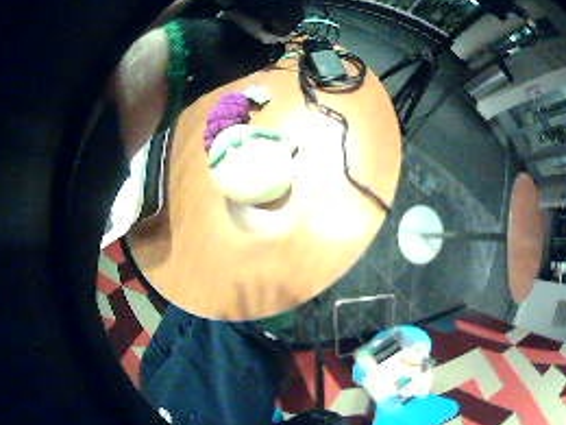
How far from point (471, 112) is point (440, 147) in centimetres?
116.2

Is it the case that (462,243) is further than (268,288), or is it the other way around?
(462,243)

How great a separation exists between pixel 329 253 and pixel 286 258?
77mm

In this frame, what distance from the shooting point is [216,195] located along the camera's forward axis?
340 millimetres

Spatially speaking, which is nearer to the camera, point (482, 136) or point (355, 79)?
point (355, 79)

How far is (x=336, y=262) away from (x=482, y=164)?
246.5 cm

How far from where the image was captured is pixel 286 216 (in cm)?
32.0

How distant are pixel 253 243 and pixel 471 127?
281.9cm

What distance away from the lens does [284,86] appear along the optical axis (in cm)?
34.6

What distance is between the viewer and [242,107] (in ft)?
0.996

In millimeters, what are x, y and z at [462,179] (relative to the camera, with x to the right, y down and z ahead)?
(1839, -391, 1174)

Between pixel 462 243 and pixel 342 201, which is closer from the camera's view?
pixel 342 201

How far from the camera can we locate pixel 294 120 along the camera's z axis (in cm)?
33.1

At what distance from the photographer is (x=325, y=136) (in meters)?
0.320

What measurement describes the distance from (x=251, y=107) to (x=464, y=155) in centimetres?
228.0

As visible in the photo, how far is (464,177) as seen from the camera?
3.839ft

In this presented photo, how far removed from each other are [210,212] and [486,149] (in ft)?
9.558

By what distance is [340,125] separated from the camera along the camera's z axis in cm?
31.8

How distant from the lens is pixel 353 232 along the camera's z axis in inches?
11.68

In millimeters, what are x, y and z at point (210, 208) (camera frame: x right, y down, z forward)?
(-145, -9, 341)

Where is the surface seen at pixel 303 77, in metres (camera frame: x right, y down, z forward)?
(0.018, -0.296, 0.326)
